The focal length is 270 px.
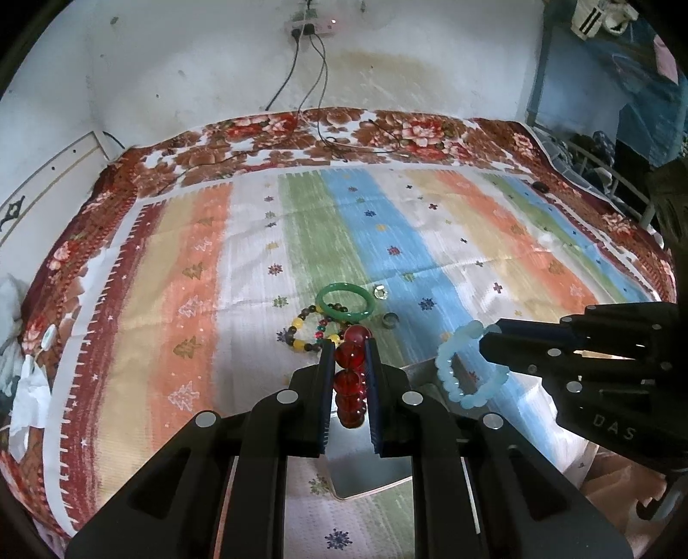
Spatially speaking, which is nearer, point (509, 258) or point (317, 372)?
point (317, 372)

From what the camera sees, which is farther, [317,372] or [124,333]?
[124,333]

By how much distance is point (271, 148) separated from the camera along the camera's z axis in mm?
747

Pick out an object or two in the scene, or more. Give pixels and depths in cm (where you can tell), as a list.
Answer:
- bangle (344, 301)
- mixed-bead strand (301, 333)
- bedspread (473, 258): 43.2 cm

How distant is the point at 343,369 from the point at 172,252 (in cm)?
44.0

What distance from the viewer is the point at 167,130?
77.3 cm

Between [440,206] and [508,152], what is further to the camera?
[508,152]

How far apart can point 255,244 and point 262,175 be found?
0.293 metres

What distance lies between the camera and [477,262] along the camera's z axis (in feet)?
1.399

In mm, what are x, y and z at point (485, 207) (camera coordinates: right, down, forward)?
(337, -189, 572)

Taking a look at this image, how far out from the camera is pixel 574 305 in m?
0.357

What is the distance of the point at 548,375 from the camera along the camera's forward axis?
0.289 ft

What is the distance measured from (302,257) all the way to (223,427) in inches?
14.08

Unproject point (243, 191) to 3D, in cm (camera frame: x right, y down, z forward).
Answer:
(-24.8, -21.8, 56.0)

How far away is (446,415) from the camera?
0.224 ft

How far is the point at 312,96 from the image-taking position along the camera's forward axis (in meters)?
0.858

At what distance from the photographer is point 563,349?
0.308ft

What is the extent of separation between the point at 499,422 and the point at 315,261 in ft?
1.203
